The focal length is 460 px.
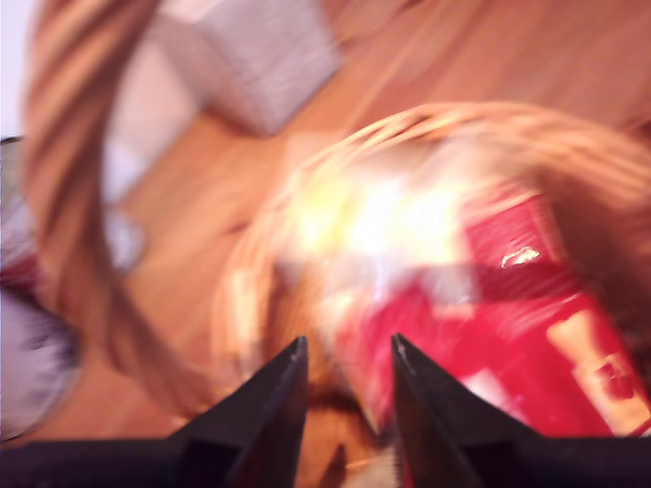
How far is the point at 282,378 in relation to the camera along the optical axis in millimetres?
103

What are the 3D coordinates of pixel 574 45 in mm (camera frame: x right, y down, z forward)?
(183, -155, 350)

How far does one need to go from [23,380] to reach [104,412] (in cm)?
5.9

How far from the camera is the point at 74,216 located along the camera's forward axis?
0.08 meters

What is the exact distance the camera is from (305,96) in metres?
0.42

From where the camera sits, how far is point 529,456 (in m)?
0.05

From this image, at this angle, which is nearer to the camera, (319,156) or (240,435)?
(240,435)

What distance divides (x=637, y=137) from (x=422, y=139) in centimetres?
17.5

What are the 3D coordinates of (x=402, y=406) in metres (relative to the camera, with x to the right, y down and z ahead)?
(0.017, 0.039, 0.114)

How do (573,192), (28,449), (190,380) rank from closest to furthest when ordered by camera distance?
(28,449), (190,380), (573,192)

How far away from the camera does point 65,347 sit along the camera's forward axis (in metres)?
0.36

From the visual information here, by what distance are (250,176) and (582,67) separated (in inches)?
10.74

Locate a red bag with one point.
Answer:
(529, 324)

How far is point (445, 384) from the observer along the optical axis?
0.323ft

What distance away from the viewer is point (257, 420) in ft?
0.28

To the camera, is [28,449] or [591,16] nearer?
[28,449]

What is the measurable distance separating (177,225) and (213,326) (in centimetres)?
11.6

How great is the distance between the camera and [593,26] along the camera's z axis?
35.2 centimetres
